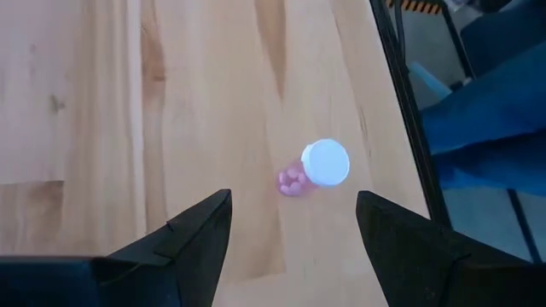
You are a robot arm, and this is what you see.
<question>Along the direction of approach, how far does the pink bottle at [316, 167] lie ahead of the tips? [centimetres] Number only.</question>
<answer>4.2</answer>
<question>left or right of the jaws: the pink bottle at [316, 167]</question>
<answer>right</answer>
